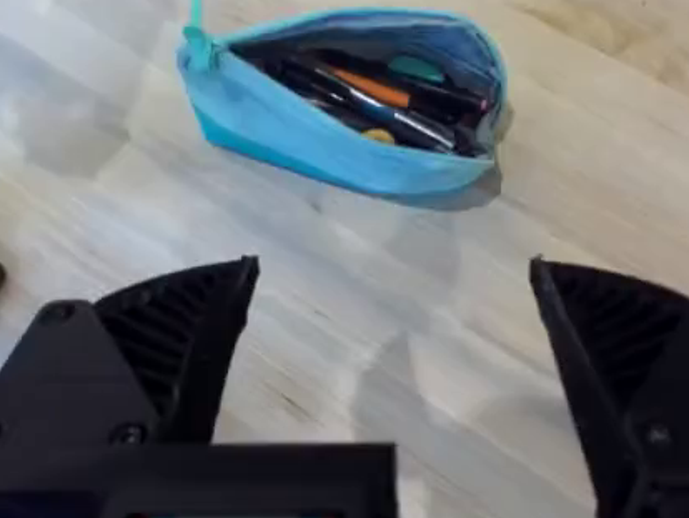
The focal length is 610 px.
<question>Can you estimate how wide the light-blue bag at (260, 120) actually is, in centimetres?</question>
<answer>12 cm.</answer>
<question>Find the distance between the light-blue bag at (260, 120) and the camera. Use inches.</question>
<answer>16 in.</answer>
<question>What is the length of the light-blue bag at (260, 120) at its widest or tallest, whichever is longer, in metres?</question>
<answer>0.22 m.</answer>
